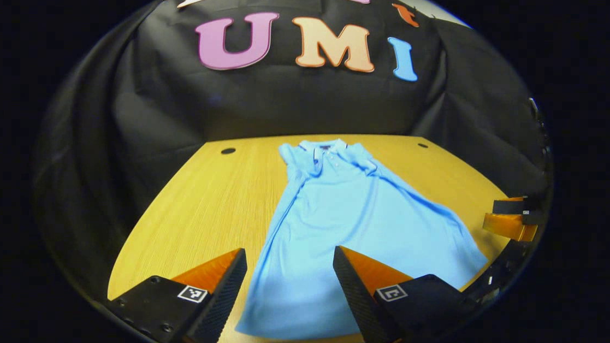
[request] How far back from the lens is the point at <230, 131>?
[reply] approximately 61.5 cm
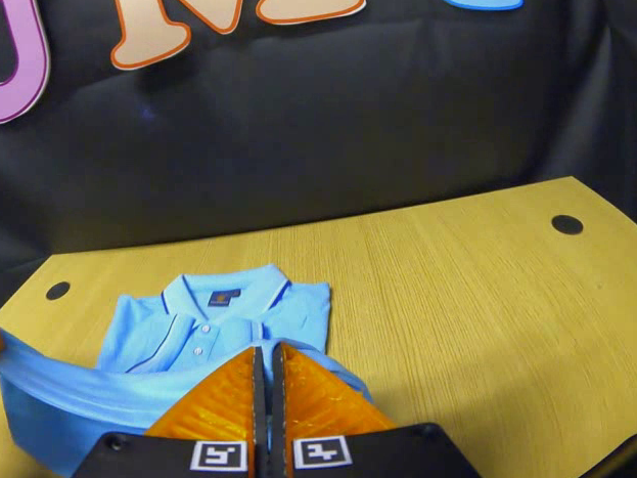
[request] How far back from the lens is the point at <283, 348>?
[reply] approximately 13.9 cm
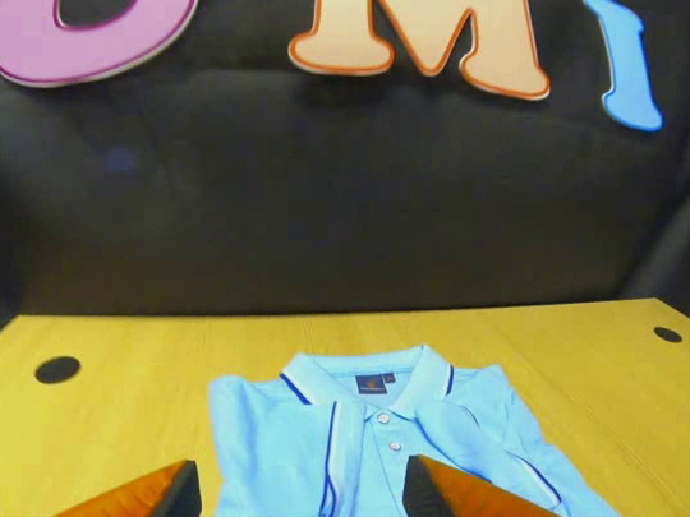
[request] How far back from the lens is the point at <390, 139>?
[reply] approximately 41.4 cm
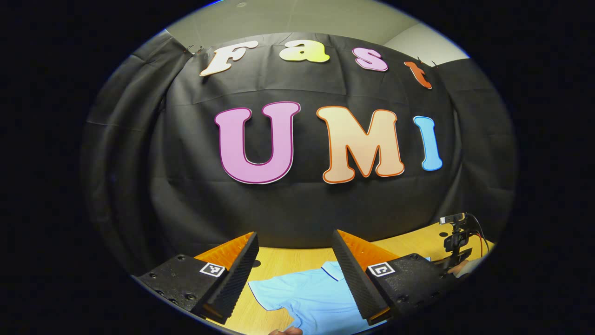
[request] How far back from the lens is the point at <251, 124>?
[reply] approximately 46.4 cm
